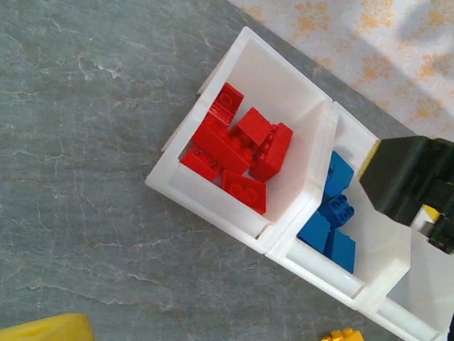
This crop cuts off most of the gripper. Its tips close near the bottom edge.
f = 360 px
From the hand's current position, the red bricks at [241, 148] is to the left.
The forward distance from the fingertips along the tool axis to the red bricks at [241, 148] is 0.271 m.
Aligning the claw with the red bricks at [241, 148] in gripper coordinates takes 0.028 m left and 0.041 m down.
